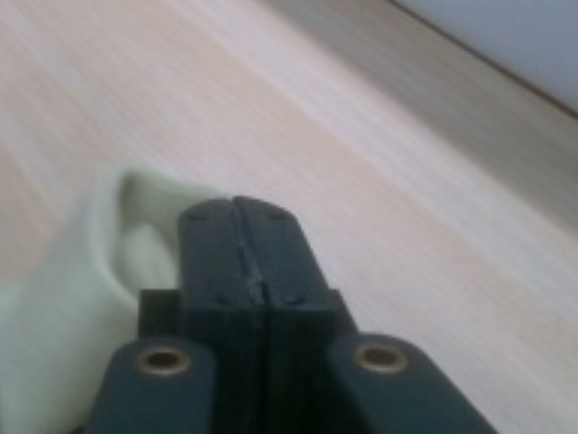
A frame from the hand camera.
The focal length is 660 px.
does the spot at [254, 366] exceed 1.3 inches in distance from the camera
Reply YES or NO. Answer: YES
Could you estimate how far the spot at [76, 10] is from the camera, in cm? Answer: 24.2 centimeters
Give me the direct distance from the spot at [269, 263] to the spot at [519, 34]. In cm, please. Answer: 13.4 centimeters
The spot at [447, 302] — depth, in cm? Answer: 16.8 centimeters
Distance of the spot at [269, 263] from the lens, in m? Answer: 0.083 meters
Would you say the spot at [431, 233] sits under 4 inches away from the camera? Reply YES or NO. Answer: NO
